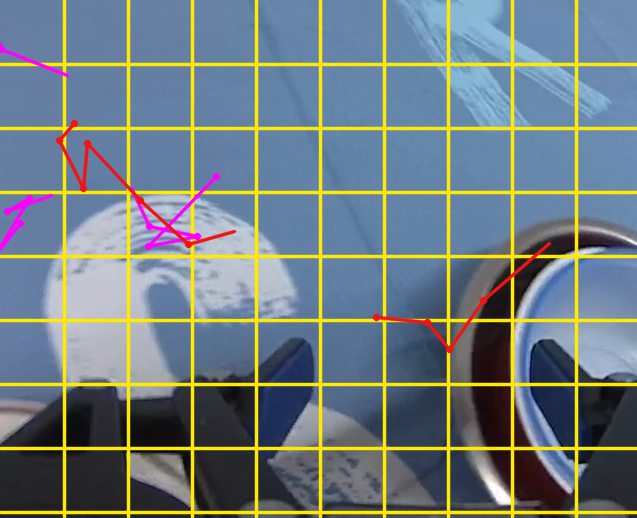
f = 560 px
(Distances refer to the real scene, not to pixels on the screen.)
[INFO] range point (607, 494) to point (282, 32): 29cm
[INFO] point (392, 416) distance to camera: 22cm
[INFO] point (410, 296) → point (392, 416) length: 5cm
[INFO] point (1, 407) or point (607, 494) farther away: point (1, 407)
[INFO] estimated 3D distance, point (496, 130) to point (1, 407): 28cm
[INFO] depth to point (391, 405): 22cm
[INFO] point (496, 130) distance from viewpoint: 30cm
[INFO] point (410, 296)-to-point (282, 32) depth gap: 6cm
